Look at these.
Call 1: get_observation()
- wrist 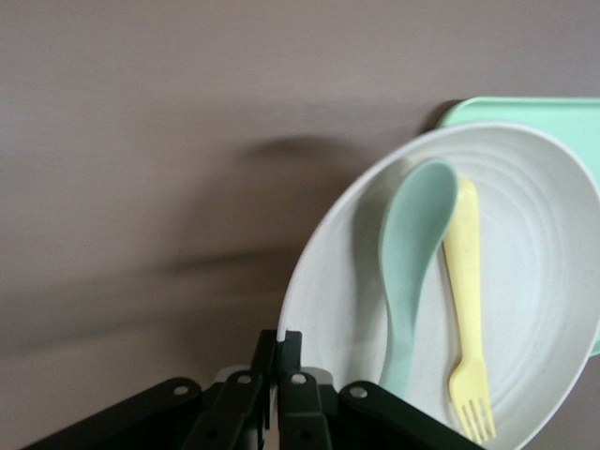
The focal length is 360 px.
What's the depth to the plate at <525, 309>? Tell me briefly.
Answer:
Maybe 21 centimeters.
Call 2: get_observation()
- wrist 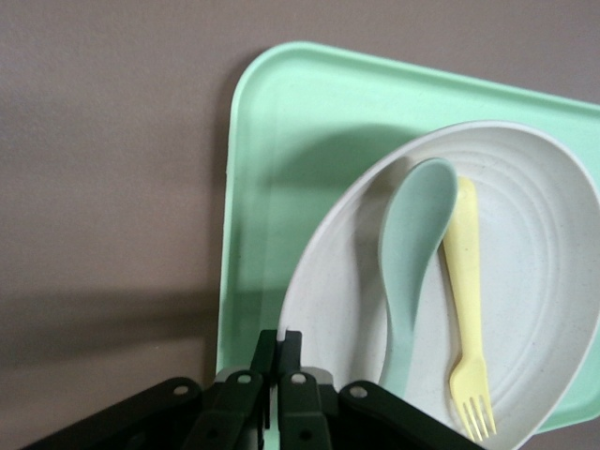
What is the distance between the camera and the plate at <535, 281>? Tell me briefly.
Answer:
21 centimeters or so.
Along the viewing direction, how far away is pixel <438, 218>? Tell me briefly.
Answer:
16 centimeters from the camera.
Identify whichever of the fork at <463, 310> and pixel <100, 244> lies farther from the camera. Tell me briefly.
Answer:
The fork at <463, 310>, I'd say.
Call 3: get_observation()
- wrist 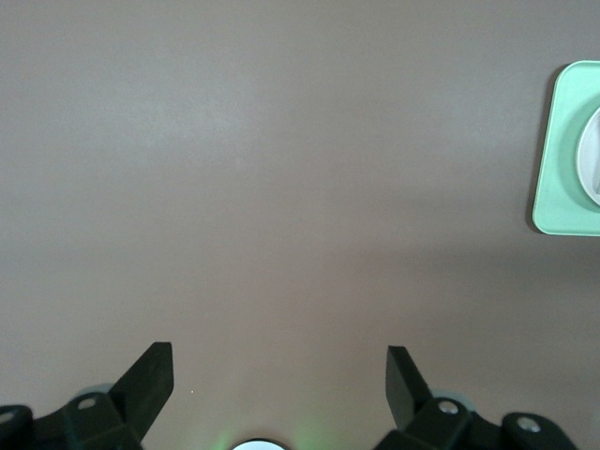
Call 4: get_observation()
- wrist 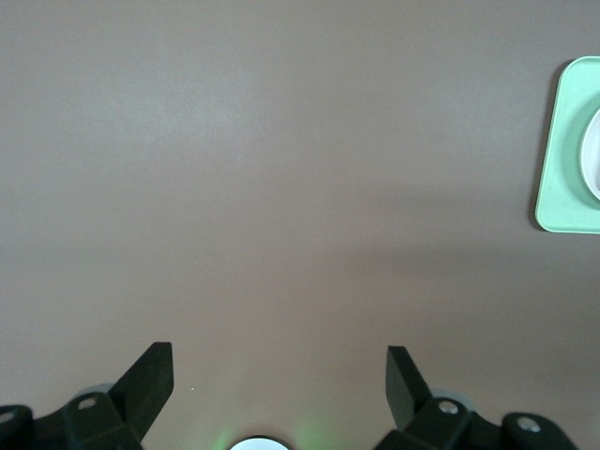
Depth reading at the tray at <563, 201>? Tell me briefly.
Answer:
Roughly 58 centimeters.
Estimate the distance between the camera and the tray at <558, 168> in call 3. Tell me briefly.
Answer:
Around 57 centimeters.
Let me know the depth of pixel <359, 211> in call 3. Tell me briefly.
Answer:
60 centimeters from the camera.
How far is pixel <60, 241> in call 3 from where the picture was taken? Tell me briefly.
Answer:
61 centimeters.
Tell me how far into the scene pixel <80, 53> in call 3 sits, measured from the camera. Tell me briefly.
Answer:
56 centimeters.
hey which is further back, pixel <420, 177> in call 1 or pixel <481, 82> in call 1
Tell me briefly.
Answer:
Pixel <481, 82> in call 1 lies farther out.
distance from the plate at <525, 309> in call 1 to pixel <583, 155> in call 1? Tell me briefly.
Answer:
20 centimeters or so.
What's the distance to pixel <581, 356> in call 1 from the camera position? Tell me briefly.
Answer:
Looks like 21 centimeters.
